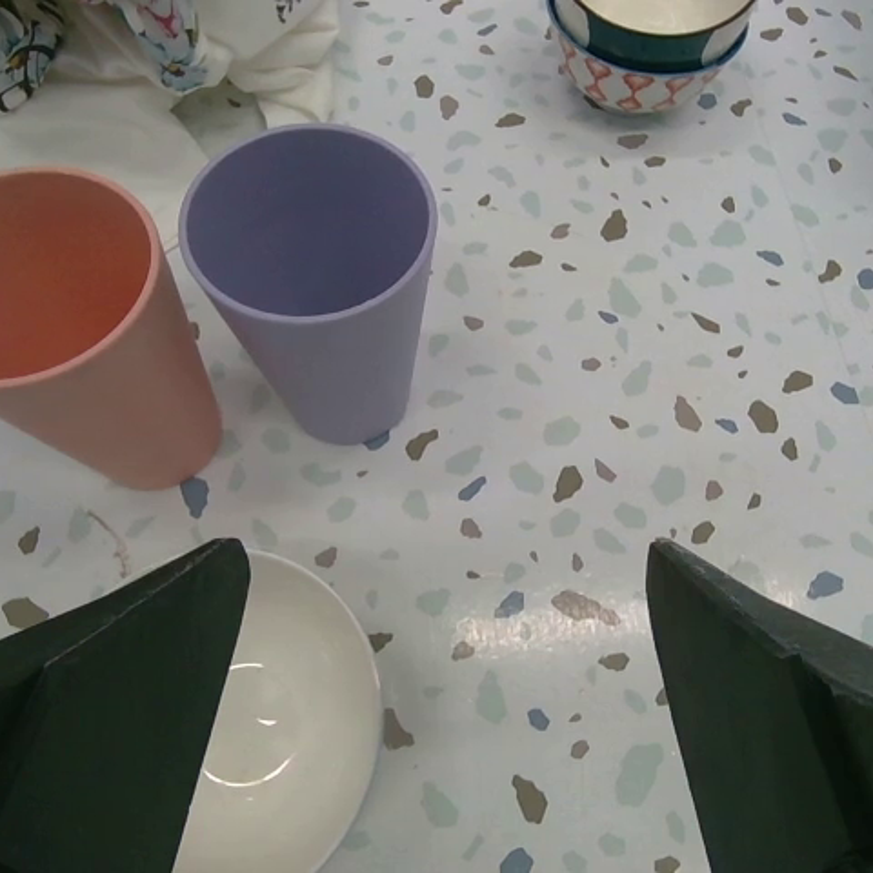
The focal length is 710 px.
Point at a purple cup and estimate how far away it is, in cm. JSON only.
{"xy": [310, 226], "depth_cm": 29.1}
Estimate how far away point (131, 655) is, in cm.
9.7
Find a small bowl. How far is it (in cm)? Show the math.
Pixel: (644, 35)
Opposite edges: (573, 36), (741, 36)
Size in the image = 741 - 573 = 168 px
True size ≈ 9.0 cm
Depth = focal length * true size / size in the image = 710 * 9.0 / 168 = 38.0 cm
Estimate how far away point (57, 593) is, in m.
0.307
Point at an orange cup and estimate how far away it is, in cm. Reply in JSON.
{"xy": [39, 308], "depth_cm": 27.9}
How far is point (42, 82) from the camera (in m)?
0.381
